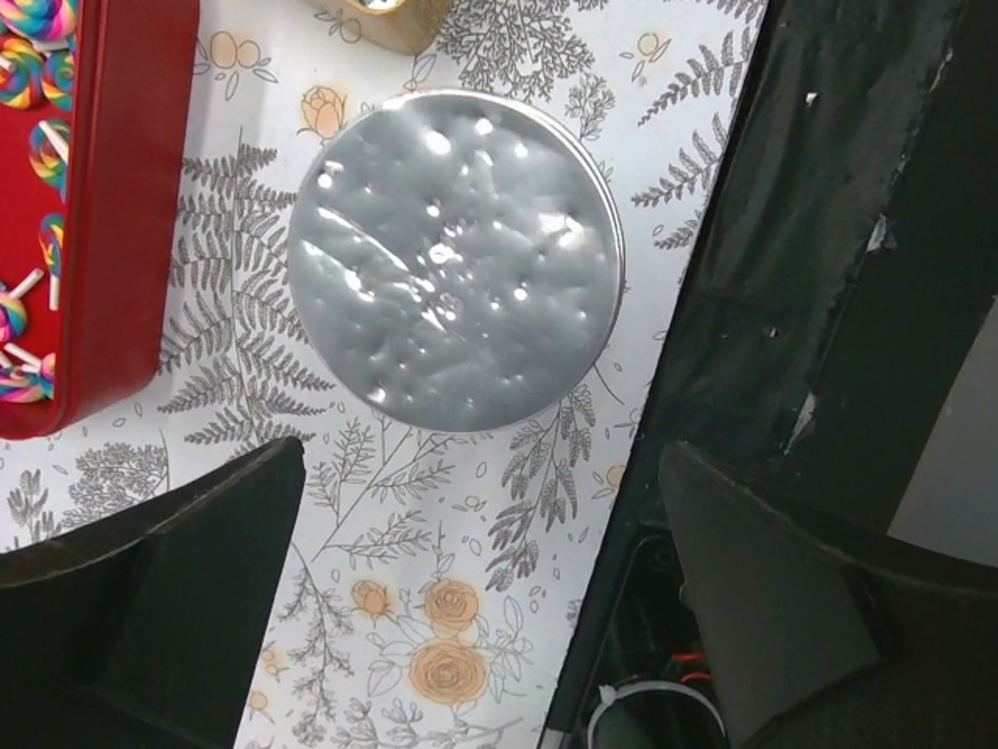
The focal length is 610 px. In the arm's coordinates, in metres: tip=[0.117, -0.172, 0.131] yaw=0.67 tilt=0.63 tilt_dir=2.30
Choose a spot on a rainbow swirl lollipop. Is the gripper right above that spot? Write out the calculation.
Rainbow swirl lollipop: pixel (28, 81)
Spot straight below the gripper: (482, 441)
Error right in the image ≈ -0.180 m
Error up in the image ≈ 0.107 m
Image right, in the arm's axes = (cos(yaw), sin(yaw)) = (cos(0.67), sin(0.67)) = (0.784, 0.621)
Image up, in the arm's axes = (-sin(yaw), cos(yaw)) = (-0.621, 0.784)
Move = error right × image right + error up × image up = -0.180 × (0.784, 0.621) + 0.107 × (-0.621, 0.784) = (-0.208, -0.028) m
New position = tip + move = (0.117, -0.172) + (-0.208, -0.028) = (-0.091, -0.200) m
Length of the move = √((-0.208)² + (-0.028)²) = 0.210 m
Lined up (within 0.02 m)? 0.210 ≥ 0.02, so no
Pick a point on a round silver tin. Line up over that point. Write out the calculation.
Round silver tin: pixel (456, 248)
Spot straight below the gripper: (482, 441)
Error right in the image ≈ -0.006 m
Error up in the image ≈ 0.048 m
Image right, in the arm's axes = (cos(yaw), sin(yaw)) = (cos(0.67), sin(0.67)) = (0.784, 0.621)
Image up, in the arm's axes = (-sin(yaw), cos(yaw)) = (-0.621, 0.784)
Move = error right × image right + error up × image up = -0.006 × (0.784, 0.621) + 0.048 × (-0.621, 0.784) = (-0.035, 0.034) m
New position = tip + move = (0.117, -0.172) + (-0.035, 0.034) = (0.082, -0.138) m
Length of the move = √((-0.035)² + 0.034²) = 0.049 m
Lined up already (within 0.02 m)? 0.049 ≥ 0.02, so no
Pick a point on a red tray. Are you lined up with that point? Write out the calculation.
Red tray: pixel (133, 42)
Spot straight below the gripper: (482, 441)
Error right in the image ≈ -0.120 m
Error up in the image ≈ 0.113 m
Image right, in the arm's axes = (cos(yaw), sin(yaw)) = (cos(0.67), sin(0.67)) = (0.784, 0.621)
Image up, in the arm's axes = (-sin(yaw), cos(yaw)) = (-0.621, 0.784)
Move = error right × image right + error up × image up = -0.120 × (0.784, 0.621) + 0.113 × (-0.621, 0.784) = (-0.164, 0.014) m
New position = tip + move = (0.117, -0.172) + (-0.164, 0.014) = (-0.047, -0.158) m
Length of the move = √((-0.164)² + 0.014²) = 0.165 m
Lined up (within 0.02 m)? 0.165 ≥ 0.02, so no
